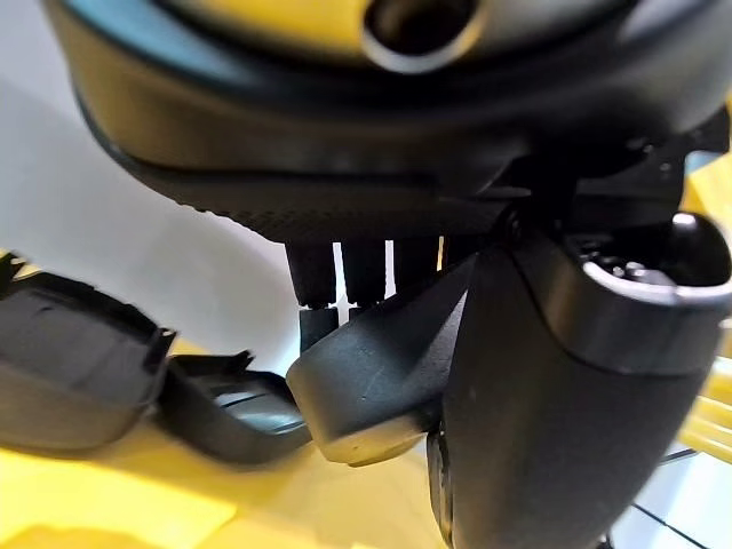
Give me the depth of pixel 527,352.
7.0 centimeters

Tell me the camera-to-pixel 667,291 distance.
5.5 centimeters

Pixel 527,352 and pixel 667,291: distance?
2.5 centimeters

